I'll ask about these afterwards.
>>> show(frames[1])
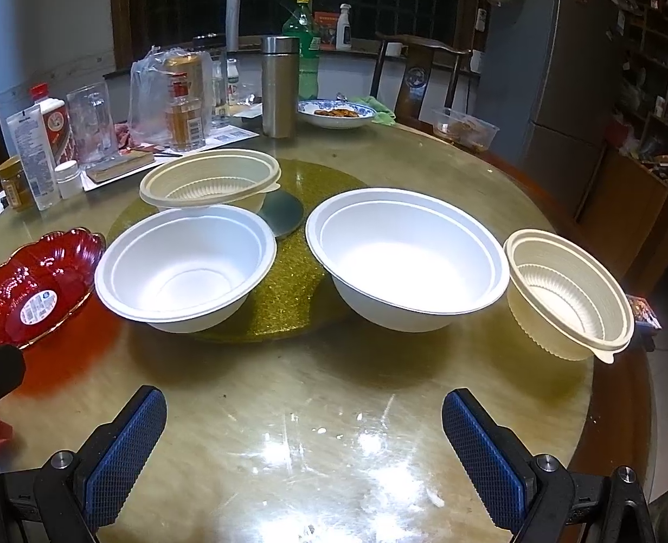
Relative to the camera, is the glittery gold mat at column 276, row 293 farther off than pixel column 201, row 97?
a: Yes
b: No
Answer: b
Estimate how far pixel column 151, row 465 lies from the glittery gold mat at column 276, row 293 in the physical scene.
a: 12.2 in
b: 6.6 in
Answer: b
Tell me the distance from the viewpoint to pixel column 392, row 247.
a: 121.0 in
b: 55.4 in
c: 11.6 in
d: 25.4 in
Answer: c
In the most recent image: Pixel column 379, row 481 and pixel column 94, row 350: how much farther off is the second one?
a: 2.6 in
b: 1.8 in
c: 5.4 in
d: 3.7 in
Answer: b
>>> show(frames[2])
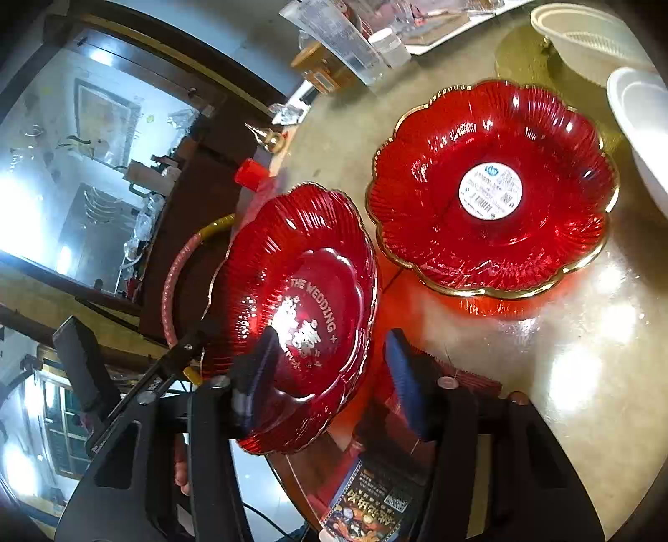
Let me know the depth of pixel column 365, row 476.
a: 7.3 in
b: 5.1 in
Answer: b
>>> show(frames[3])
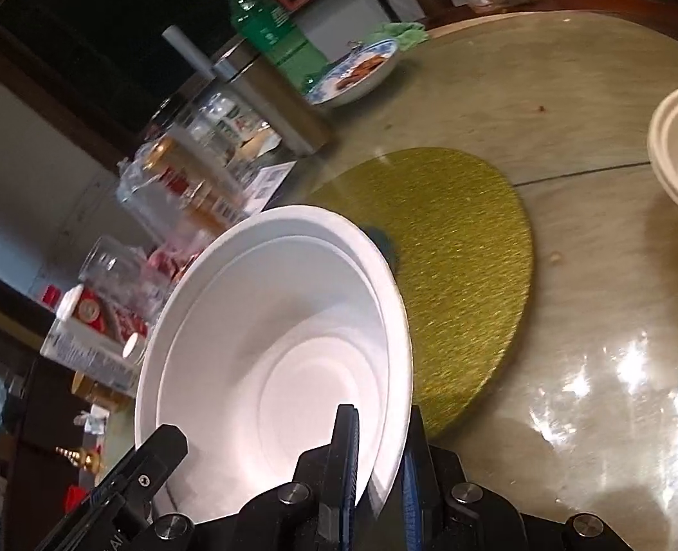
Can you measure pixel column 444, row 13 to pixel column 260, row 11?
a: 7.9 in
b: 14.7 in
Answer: b
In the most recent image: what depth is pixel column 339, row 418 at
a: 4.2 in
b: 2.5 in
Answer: a
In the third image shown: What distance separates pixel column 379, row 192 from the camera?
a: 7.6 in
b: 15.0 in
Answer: b
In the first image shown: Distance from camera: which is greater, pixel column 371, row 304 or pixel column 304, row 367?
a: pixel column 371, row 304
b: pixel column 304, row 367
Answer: b
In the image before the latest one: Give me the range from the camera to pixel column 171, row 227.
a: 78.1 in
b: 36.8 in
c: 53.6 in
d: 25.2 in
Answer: b
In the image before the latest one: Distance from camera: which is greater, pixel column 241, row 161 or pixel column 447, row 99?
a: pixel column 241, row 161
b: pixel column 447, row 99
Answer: a
